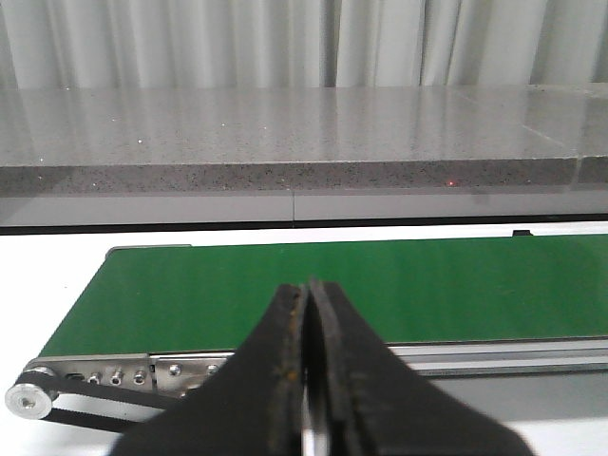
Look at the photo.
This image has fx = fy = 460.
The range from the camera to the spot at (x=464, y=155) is six hundred eighteen millimetres.
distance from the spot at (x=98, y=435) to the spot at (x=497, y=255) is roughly three hundred fifty-five millimetres
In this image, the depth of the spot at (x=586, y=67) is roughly one thousand forty-nine millimetres.
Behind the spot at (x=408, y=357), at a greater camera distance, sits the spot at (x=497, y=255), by one hundred seven millimetres.
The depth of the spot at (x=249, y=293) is three hundred seventy-seven millimetres.
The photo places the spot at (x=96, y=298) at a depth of three hundred seventy-three millimetres.
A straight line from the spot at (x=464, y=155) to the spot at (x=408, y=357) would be three hundred seventy-two millimetres long.
